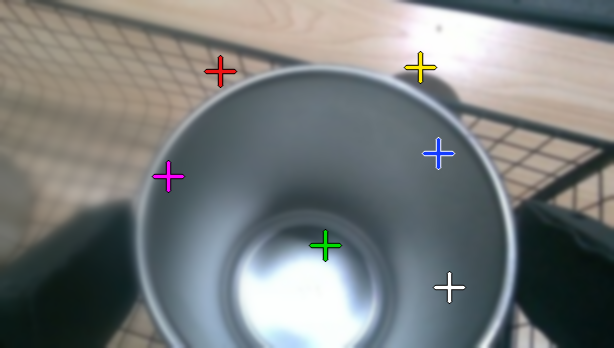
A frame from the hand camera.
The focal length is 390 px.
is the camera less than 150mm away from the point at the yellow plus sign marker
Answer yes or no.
No
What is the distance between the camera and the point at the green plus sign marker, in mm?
126mm
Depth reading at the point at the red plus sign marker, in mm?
240mm
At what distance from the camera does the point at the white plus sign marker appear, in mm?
95mm
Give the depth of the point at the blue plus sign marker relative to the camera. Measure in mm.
96mm
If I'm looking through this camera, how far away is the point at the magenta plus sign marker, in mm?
87mm
